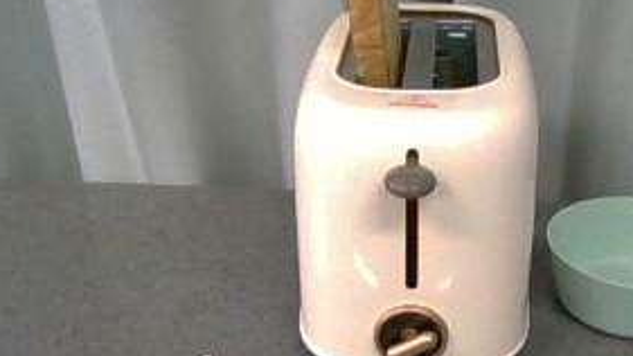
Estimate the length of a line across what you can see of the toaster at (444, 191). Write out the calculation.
Real span: about 12.2 cm
Edges: (296, 191), (535, 191)
Span in pixels = 535 - 296 = 239 px
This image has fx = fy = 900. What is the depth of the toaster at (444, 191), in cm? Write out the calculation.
Distance from the camera = focal length * real span / span in pixels = 900 * 12.2 / 239 = 45.9 cm
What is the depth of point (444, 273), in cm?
46.3
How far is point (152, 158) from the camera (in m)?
0.721
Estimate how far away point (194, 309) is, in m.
0.584
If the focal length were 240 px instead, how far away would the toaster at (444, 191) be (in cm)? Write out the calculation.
Distance from the camera = focal length * real span / span in pixels = 240 * 12.2 / 239 = 12.3 cm
